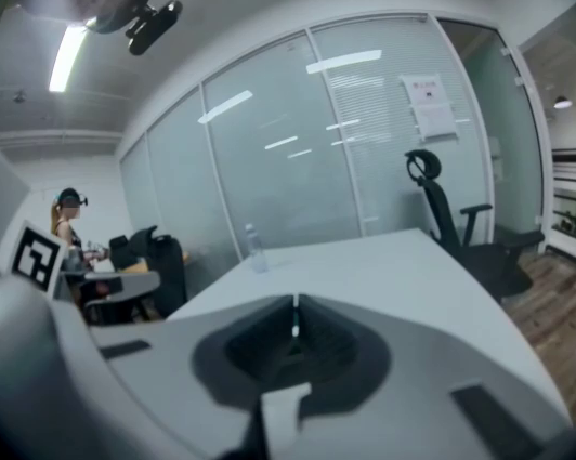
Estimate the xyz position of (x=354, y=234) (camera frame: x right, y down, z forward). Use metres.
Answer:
(0.483, 0.035, 1.128)

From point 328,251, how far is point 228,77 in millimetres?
1684

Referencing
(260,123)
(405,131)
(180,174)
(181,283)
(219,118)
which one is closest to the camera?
(181,283)

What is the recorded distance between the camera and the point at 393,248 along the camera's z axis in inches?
24.46

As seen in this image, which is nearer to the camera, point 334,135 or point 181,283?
point 181,283

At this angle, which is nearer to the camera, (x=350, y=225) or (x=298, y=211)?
(x=350, y=225)

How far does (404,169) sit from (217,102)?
1660mm

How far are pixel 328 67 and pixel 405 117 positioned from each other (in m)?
0.66

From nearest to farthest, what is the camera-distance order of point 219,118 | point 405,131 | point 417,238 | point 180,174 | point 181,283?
1. point 417,238
2. point 181,283
3. point 405,131
4. point 219,118
5. point 180,174

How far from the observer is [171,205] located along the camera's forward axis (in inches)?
67.12

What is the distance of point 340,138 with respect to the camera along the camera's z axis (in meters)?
0.97

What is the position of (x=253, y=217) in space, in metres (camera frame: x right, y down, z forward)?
(-0.290, -0.109, 1.361)

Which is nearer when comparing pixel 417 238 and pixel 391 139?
pixel 417 238

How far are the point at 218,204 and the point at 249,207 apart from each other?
352 mm

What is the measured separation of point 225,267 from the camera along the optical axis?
165.3 centimetres

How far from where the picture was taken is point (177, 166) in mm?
1526

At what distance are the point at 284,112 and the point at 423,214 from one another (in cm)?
126.3

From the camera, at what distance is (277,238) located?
4.407ft

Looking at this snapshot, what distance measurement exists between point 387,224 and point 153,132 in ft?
9.15

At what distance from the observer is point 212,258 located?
1.68 metres

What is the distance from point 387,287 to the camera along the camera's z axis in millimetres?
427

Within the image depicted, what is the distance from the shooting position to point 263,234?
137.7 centimetres

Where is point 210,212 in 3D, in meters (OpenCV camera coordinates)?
(-0.763, -0.163, 1.514)
